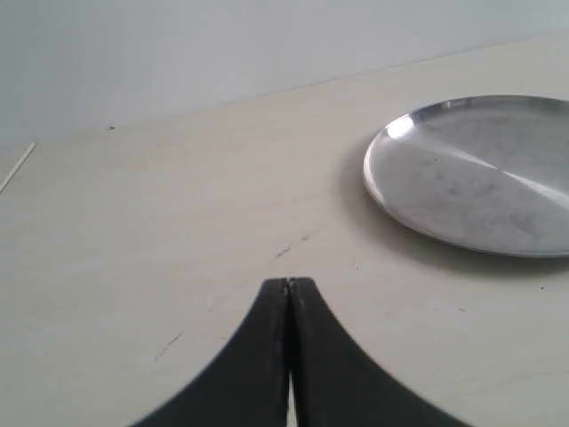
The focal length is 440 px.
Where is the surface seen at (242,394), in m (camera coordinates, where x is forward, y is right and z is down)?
(0.066, -0.006, 0.030)

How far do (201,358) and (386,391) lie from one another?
0.27 meters

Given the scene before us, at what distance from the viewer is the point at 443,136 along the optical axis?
1.589ft

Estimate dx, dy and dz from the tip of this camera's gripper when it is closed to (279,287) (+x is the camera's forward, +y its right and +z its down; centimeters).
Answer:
(-1.2, -0.3, -0.9)

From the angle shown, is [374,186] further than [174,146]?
No

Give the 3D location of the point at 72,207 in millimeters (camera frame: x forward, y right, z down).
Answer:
(511, -244, 16)

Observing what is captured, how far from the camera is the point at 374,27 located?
631 millimetres

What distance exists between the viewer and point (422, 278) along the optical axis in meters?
0.34

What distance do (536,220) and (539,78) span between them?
0.28m

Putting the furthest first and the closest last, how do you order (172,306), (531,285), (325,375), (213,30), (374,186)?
(213,30)
(374,186)
(172,306)
(531,285)
(325,375)

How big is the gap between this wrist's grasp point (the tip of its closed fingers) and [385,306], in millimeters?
220

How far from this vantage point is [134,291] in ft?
1.25

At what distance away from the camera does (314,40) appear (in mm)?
630

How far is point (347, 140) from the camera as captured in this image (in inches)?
20.62

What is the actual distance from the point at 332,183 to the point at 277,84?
0.874 ft

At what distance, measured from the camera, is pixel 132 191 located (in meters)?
0.52

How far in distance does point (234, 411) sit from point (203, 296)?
31.1 cm

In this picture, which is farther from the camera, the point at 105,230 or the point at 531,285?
the point at 105,230

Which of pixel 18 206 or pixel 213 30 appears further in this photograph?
pixel 213 30

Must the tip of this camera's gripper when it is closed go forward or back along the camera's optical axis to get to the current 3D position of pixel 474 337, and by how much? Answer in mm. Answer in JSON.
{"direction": "forward", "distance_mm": 170}

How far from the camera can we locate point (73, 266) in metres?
0.42

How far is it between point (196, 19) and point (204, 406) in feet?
1.97

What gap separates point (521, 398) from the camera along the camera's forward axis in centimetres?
25.4

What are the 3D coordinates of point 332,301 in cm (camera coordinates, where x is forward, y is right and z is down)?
(33.4, 3.7, 8.2)

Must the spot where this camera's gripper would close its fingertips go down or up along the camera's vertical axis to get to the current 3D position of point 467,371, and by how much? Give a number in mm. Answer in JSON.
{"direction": "down", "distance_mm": 78}

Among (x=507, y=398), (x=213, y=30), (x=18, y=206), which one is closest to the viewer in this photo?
(x=507, y=398)

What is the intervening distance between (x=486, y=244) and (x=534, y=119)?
205 millimetres
